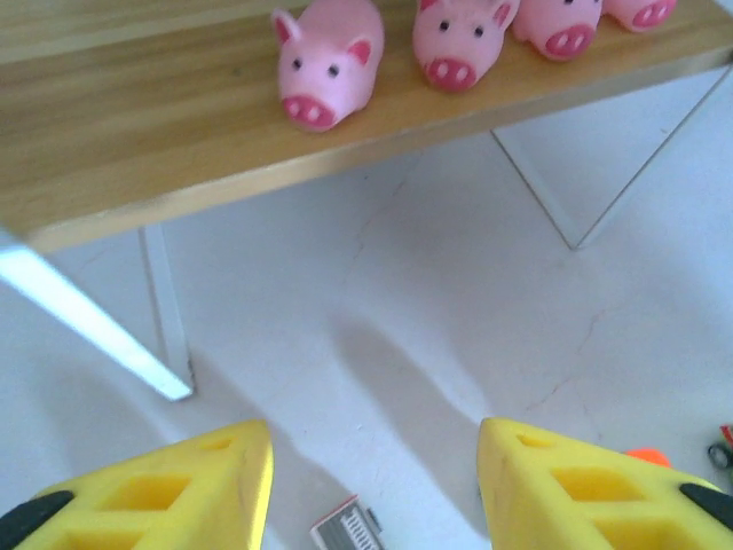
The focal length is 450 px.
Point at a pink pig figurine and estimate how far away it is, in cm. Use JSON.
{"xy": [332, 48], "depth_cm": 13.3}
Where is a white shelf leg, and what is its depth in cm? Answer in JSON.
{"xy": [26, 272], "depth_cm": 13.4}
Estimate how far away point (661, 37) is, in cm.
17.9
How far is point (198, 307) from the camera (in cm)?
29.1
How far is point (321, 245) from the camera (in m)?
0.317
